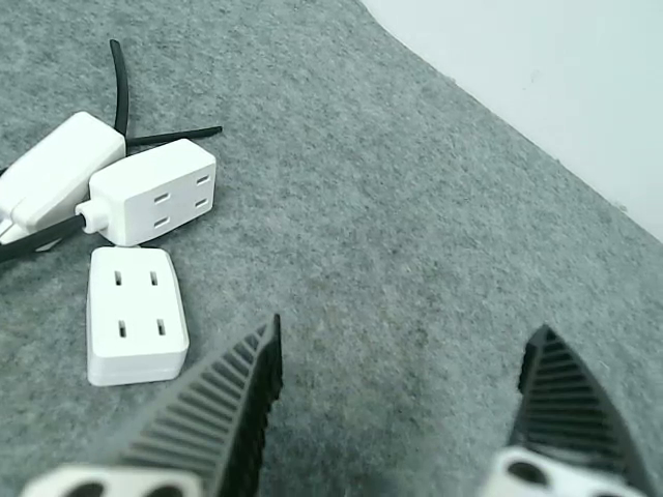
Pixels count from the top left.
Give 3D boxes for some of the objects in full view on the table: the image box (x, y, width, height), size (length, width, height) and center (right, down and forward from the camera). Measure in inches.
- white power strip: [87, 247, 103, 139]; [1.9, 1.1, 1.1]; [-2.7, 0.9, 6.4] in
- white power strip: [76, 140, 141, 106]; [2.0, 1.0, 1.3]; [-2.9, -0.7, 7.3] in

